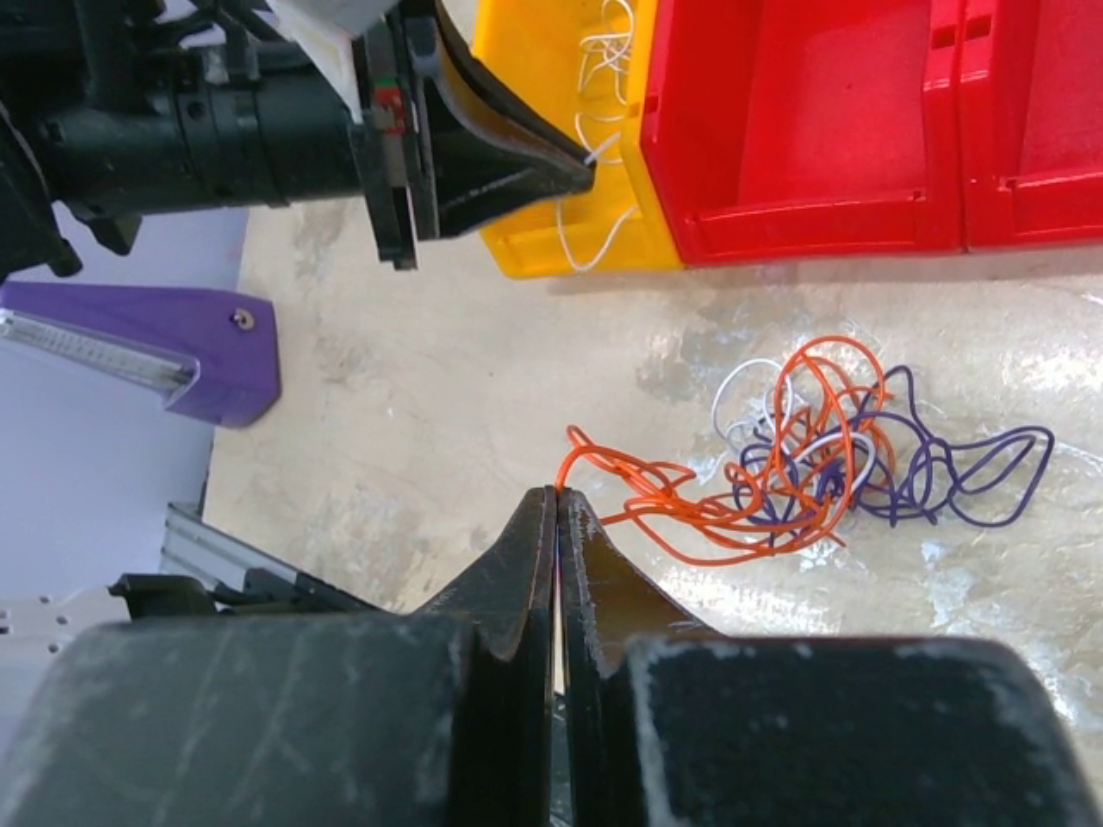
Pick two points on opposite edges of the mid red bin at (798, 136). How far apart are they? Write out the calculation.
Real size ≈ 12.0 cm
Edge pixels: (641, 132), (957, 130)
Size in the image = √((957 - 641)² + (132 - 130)²) = 316 px
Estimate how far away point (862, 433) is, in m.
0.29
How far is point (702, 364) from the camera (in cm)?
35.0
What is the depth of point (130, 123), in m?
0.22
